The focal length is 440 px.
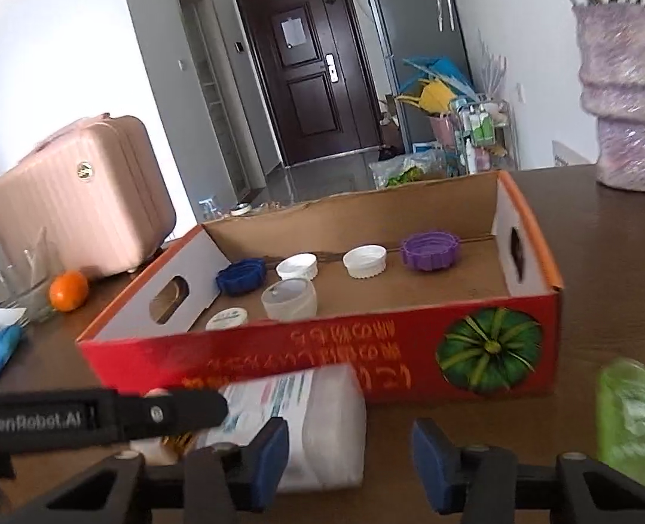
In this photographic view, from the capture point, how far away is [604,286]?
0.304 m

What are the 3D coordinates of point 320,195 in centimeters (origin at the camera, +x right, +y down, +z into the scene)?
(-2.3, -54.7, 364.1)

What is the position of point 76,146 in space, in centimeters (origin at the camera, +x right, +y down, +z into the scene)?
(-34.9, -17.4, 55.0)

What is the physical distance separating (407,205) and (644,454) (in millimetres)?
318

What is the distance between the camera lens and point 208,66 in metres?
3.685

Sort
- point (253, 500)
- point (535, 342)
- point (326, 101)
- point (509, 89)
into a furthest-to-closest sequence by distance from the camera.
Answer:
point (326, 101) → point (509, 89) → point (535, 342) → point (253, 500)

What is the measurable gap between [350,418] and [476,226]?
0.874 ft

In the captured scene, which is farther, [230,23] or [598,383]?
[230,23]

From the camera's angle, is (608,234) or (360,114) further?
(360,114)

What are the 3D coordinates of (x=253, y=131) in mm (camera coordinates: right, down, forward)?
(-698, -1315, 4302)

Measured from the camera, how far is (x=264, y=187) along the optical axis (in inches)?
170.60

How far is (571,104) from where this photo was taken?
1147 millimetres

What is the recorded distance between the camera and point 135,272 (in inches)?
25.39

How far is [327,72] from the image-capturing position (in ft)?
14.759

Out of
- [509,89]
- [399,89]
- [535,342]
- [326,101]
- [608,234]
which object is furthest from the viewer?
[326,101]

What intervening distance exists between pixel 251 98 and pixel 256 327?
456.0 cm

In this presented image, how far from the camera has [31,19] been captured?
93.24 inches

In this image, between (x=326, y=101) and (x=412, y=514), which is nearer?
(x=412, y=514)

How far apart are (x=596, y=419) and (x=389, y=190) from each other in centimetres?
28.4

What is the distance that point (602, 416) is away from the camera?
177mm

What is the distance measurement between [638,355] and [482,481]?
0.763ft

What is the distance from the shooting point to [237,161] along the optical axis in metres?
4.036

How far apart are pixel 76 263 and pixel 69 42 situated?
9.025 ft
